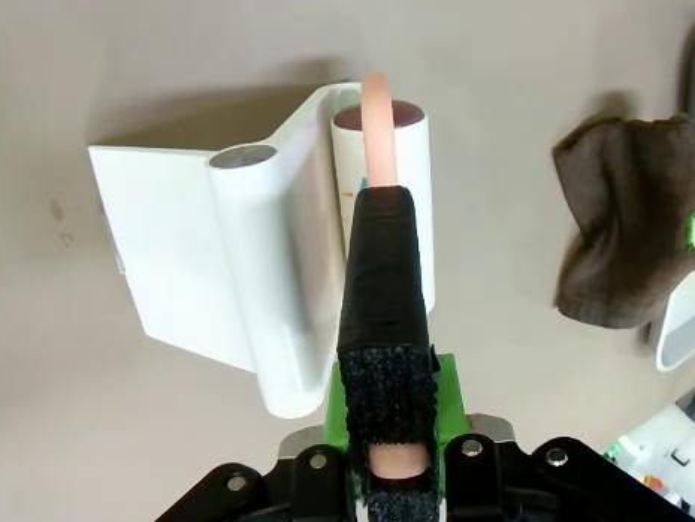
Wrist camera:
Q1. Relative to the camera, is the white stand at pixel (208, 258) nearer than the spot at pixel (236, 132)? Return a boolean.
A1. True

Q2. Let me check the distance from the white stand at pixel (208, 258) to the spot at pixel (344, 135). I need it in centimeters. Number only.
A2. 7.3

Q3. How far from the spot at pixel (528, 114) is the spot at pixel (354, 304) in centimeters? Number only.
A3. 24.8

